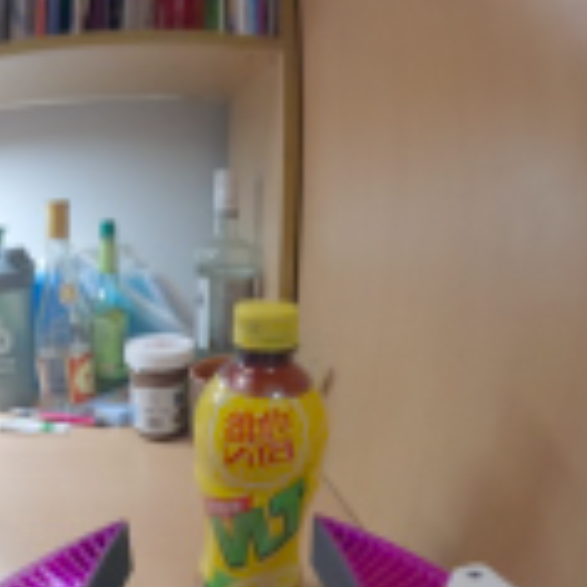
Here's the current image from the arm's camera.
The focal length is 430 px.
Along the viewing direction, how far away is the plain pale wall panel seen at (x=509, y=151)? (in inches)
8.4
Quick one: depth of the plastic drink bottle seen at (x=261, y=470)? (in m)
0.189
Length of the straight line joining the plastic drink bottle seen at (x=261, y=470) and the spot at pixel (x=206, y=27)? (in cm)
50.7
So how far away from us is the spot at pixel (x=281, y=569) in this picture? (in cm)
20.9
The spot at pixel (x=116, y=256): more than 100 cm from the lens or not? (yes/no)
No
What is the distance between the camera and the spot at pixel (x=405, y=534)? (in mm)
296
